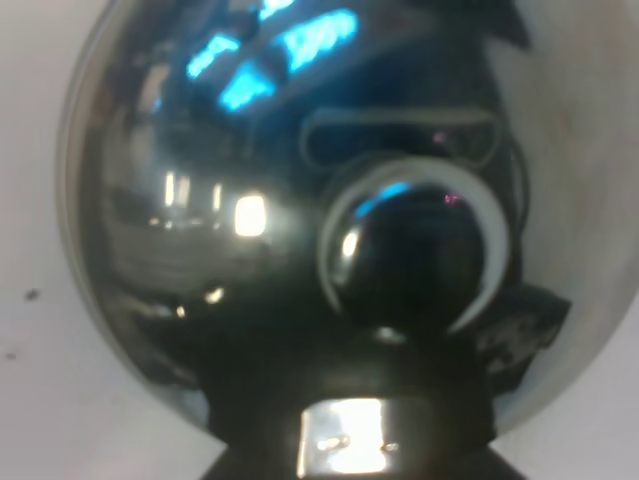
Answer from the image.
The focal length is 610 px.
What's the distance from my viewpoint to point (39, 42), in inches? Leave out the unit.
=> 6.2
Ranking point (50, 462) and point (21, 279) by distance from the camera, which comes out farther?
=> point (50, 462)
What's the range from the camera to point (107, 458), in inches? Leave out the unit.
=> 8.9
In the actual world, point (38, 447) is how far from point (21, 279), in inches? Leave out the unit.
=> 2.5
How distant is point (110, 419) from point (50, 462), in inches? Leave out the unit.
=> 0.9
